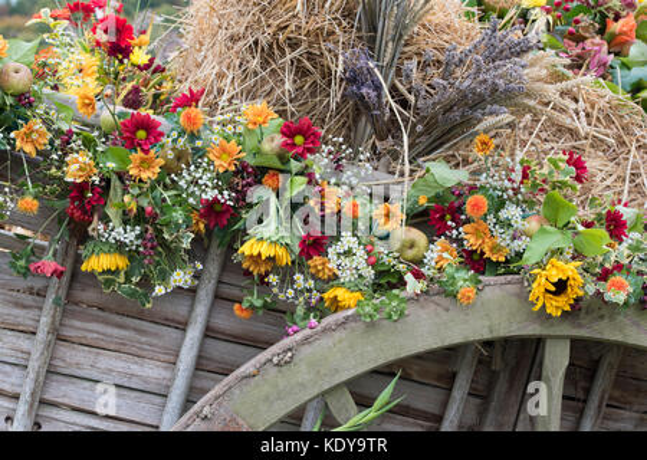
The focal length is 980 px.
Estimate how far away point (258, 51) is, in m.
2.053
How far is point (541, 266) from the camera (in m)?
1.836
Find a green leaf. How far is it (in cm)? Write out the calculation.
Pixel: (545, 243)
Edge pixels: (516, 263), (567, 232)
Apparent size = sqrt((567 - 516)^2 + (263 - 232)^2) = 60 px
Actual size: about 10.9 cm
Depth = focal length * actual size / apparent size = 980 * 10.9 / 60 = 178.0 cm
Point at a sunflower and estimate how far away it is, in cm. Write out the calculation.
Pixel: (557, 286)
Edge pixels: (537, 309), (572, 262)
Apparent size = sqrt((572 - 537)^2 + (309 - 262)^2) = 59 px
Actual size: about 10.9 cm
Depth = focal length * actual size / apparent size = 980 * 10.9 / 59 = 181.1 cm
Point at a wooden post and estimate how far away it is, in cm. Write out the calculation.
Pixel: (45, 339)
Edge pixels: (20, 430), (72, 236)
Apparent size = sqrt((72 - 20)^2 + (430 - 236)^2) = 201 px
Actual size: about 38.8 cm
Depth = focal length * actual size / apparent size = 980 * 38.8 / 201 = 189.2 cm
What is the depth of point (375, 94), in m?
1.931
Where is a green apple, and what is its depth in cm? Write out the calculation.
Pixel: (409, 243)
Edge pixels: (391, 235), (424, 252)
Apparent size = sqrt((424 - 391)^2 + (252 - 235)^2) = 37 px
Actual size: about 7.2 cm
Depth = focal length * actual size / apparent size = 980 * 7.2 / 37 = 190.7 cm
